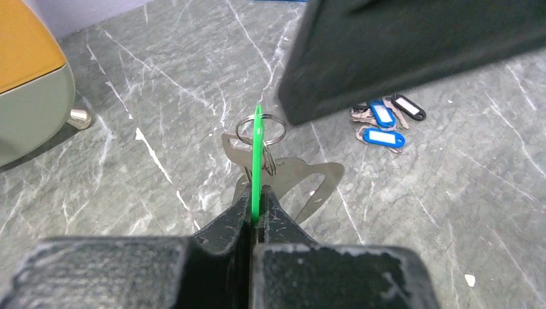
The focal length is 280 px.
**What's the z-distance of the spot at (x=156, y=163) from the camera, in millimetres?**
328 millimetres.

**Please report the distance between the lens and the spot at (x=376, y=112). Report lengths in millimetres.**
344 millimetres.

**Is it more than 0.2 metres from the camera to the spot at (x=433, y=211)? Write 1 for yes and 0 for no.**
1

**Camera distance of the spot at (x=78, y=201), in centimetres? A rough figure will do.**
31 centimetres.

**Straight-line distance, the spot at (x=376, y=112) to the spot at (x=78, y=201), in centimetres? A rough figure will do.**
36 centimetres.

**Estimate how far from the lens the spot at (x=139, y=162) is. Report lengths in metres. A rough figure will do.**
0.33 metres.

